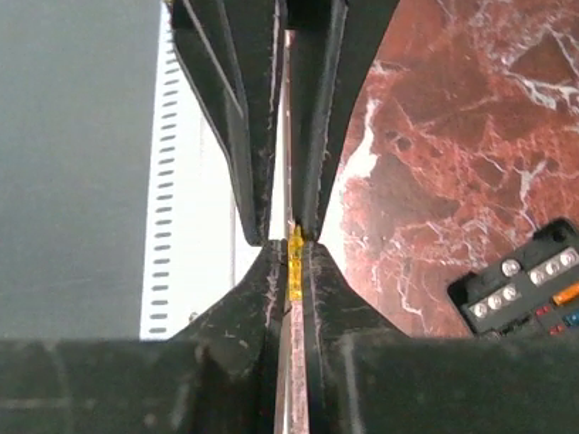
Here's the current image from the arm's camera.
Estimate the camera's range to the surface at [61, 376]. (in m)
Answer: It's about 0.038m away.
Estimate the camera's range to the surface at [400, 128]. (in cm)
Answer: I'd say 41.0cm.
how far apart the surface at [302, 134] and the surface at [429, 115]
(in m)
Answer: Straight line: 0.270m.
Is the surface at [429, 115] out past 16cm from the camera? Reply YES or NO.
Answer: YES
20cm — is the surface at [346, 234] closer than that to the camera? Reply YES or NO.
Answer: NO
